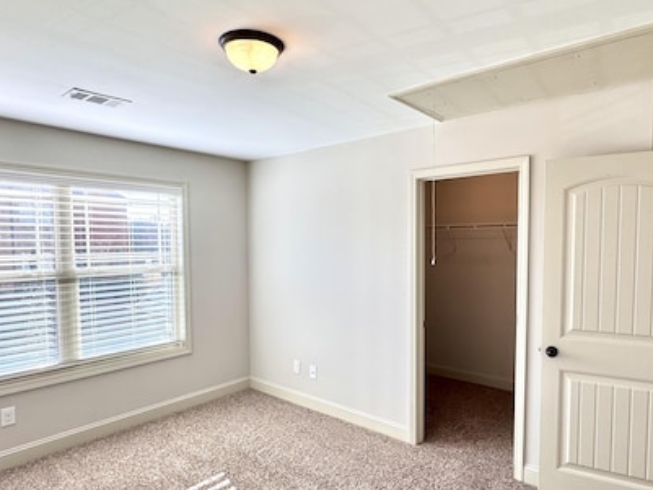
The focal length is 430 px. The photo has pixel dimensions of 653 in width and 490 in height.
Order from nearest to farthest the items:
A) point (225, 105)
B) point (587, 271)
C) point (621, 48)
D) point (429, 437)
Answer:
point (621, 48), point (587, 271), point (225, 105), point (429, 437)

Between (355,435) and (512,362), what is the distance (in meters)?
2.07

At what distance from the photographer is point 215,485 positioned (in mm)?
2734

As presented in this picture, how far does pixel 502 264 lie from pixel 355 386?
7.13ft

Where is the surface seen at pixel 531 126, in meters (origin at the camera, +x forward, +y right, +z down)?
(2.60, 1.29, -0.74)

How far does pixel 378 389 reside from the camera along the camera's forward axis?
137 inches

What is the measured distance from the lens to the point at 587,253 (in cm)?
227

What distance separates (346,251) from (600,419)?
2215 mm

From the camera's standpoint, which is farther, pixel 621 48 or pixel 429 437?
pixel 429 437

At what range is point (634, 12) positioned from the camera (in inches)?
61.5

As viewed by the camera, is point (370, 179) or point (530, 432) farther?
point (370, 179)

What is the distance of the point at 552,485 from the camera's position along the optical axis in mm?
2358

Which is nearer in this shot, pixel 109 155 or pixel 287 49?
pixel 287 49

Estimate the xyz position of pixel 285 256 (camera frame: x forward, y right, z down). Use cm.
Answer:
(424, -38, 13)

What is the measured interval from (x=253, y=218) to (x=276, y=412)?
1.95 meters

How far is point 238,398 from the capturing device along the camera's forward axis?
4342 millimetres

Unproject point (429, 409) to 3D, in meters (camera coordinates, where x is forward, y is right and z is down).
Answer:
(3.94, 1.00, 1.59)

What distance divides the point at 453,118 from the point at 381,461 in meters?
2.47

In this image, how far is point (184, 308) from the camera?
13.5ft

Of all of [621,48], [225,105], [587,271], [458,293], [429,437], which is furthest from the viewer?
[458,293]

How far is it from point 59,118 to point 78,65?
1.08 metres

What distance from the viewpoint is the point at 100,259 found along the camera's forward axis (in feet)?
12.0

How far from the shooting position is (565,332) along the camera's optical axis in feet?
7.69
